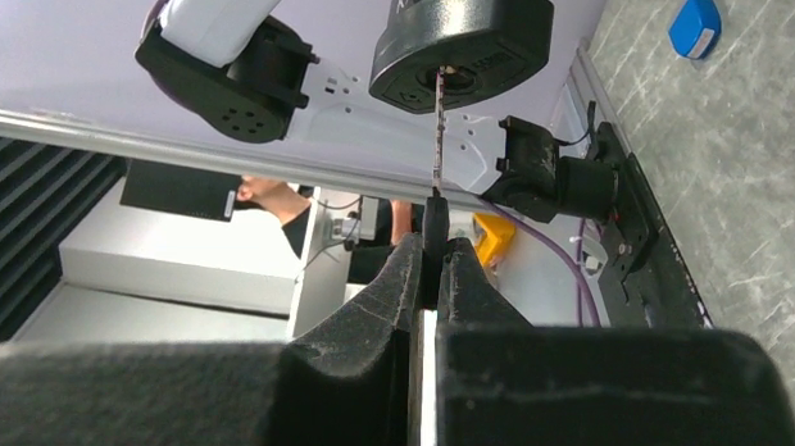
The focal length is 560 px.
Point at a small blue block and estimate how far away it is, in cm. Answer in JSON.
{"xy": [696, 24], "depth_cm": 46.4}
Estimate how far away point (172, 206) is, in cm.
106.2
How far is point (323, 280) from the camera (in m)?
1.073
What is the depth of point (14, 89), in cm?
82.8
